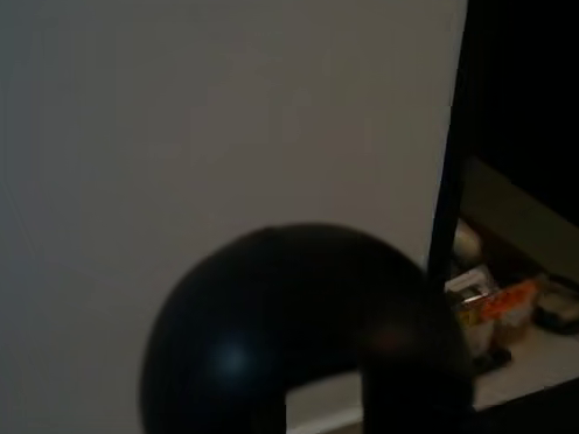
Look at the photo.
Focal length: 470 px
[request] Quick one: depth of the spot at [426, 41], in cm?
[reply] about 45.9 centimetres
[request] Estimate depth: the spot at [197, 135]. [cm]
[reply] about 43.5 centimetres
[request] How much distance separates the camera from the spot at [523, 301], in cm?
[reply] about 87.2 centimetres
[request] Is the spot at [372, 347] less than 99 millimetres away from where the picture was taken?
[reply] yes
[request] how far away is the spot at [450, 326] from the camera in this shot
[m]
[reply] about 0.085 metres
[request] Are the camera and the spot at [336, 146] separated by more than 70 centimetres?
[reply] no
